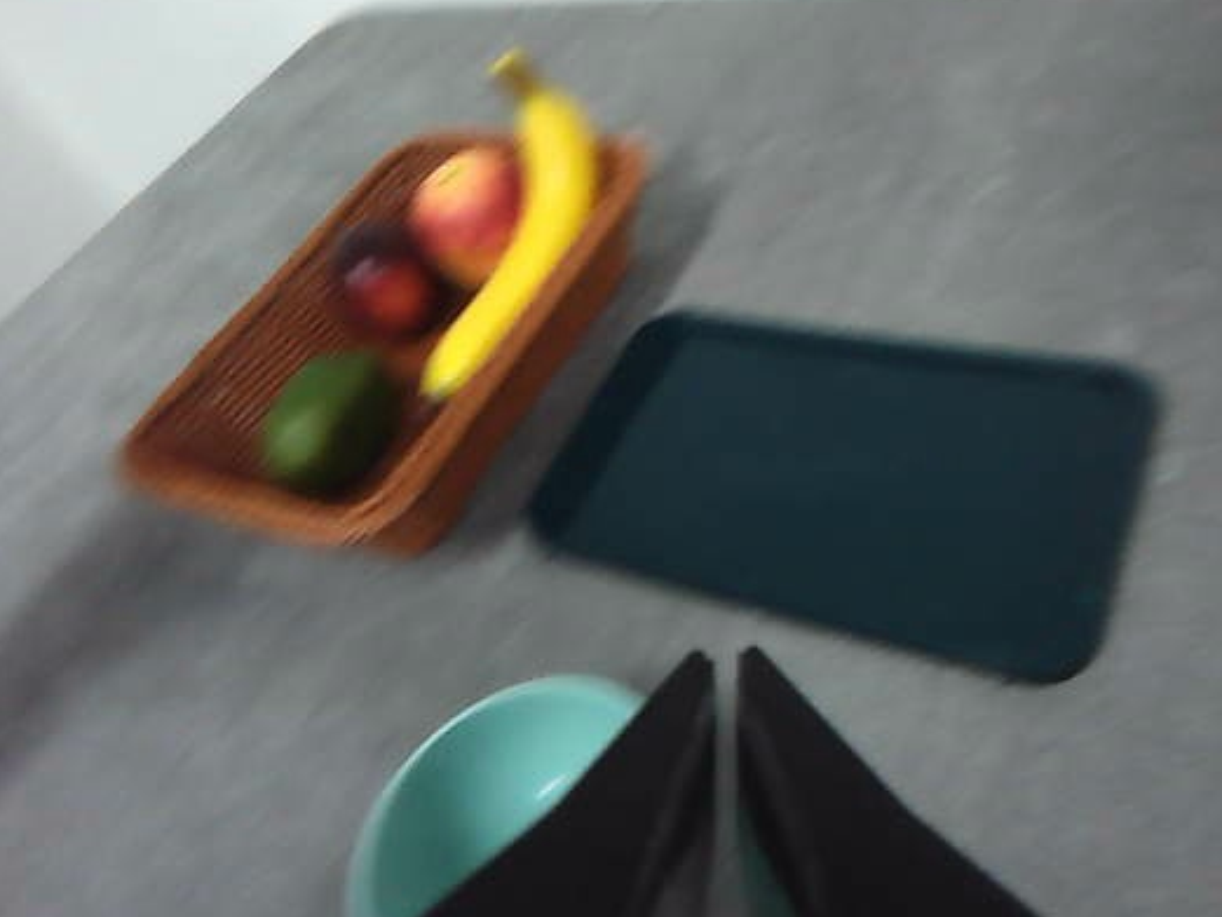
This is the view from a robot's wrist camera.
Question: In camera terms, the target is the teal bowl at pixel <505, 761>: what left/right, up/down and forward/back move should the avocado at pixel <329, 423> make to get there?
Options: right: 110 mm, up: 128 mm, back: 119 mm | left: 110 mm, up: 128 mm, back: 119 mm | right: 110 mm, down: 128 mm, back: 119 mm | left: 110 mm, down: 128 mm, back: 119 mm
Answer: right: 110 mm, down: 128 mm, back: 119 mm

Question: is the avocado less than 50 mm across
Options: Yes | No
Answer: No

